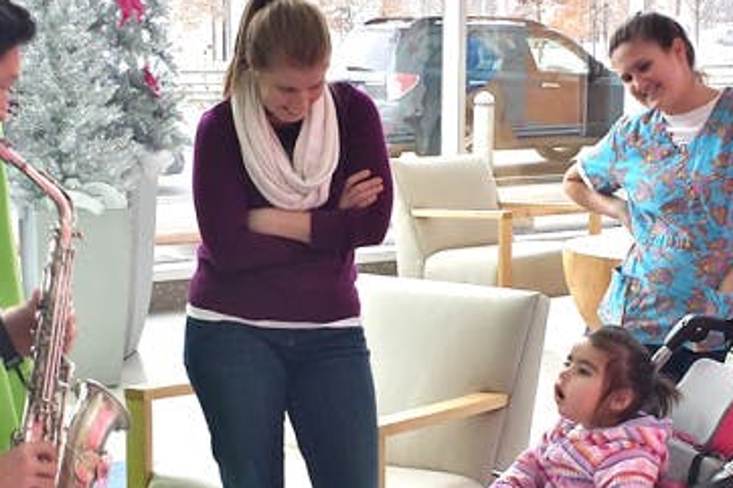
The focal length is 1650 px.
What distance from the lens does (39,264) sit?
7.16m

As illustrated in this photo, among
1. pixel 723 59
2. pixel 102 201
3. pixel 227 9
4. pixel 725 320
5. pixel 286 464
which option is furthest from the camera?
pixel 723 59

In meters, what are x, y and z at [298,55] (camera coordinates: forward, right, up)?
(3.22, -0.13, 0.36)

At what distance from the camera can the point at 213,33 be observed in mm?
9596

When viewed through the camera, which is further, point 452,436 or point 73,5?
point 73,5

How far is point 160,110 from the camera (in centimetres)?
728

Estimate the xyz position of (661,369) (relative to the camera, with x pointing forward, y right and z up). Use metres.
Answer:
(3.24, 0.58, -0.25)

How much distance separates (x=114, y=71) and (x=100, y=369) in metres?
1.29

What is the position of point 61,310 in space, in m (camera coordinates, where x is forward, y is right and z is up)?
(2.57, -0.48, -0.10)

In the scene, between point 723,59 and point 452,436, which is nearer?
point 452,436

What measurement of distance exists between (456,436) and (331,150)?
1.00 metres

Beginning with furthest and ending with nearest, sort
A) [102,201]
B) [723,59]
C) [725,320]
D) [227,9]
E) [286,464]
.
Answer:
[723,59] → [227,9] → [102,201] → [286,464] → [725,320]

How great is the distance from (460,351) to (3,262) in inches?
44.3

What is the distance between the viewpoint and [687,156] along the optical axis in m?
3.55

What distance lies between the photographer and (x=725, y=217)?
11.5 ft

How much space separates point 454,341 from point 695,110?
855mm

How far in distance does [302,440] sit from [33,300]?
38.5 inches

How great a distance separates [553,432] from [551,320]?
5.45m

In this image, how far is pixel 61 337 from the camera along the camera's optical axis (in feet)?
8.44

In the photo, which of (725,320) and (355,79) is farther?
(355,79)

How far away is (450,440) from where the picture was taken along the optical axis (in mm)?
4043

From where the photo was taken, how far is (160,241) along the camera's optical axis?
8374 mm

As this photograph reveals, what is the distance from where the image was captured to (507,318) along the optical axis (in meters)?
3.98
